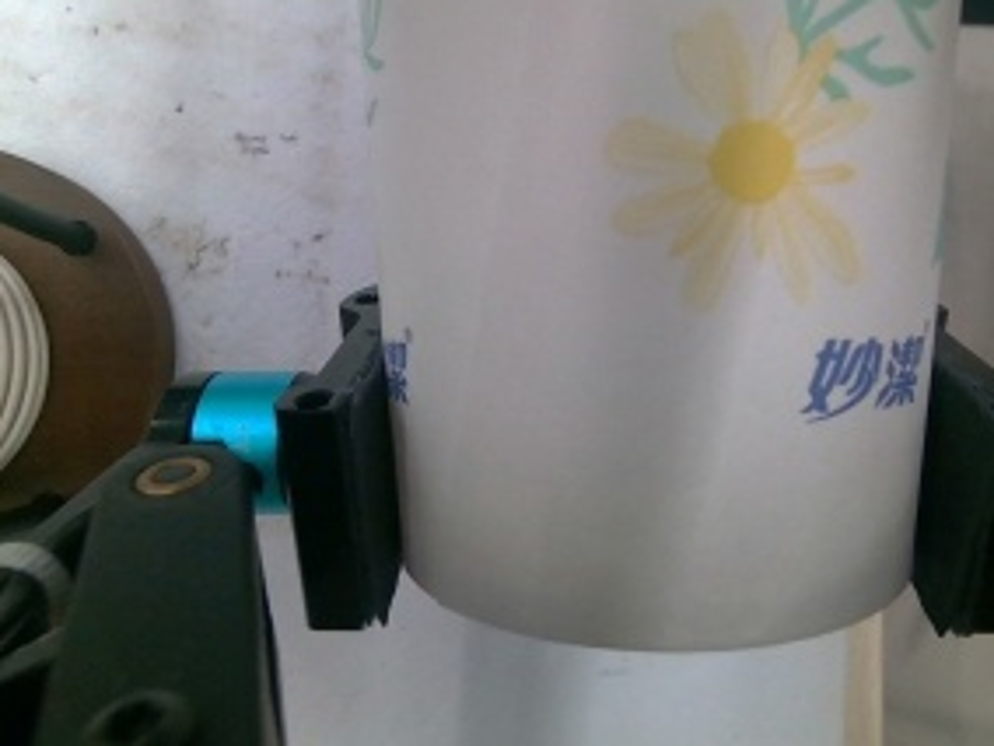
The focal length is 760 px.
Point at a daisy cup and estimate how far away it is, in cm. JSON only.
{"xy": [663, 257], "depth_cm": 5.4}
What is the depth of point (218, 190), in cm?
19.6
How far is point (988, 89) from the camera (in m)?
0.351
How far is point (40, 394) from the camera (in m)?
0.173
